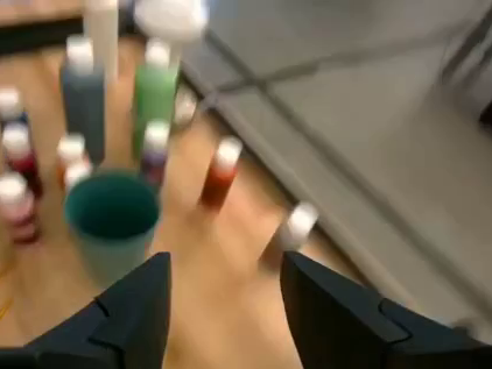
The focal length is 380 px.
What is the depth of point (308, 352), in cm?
9.0
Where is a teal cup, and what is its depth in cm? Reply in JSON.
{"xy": [111, 208], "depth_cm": 37.3}
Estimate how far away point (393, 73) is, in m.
2.500
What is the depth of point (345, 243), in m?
0.491
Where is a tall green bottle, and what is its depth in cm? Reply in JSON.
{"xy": [155, 91], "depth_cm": 43.3}
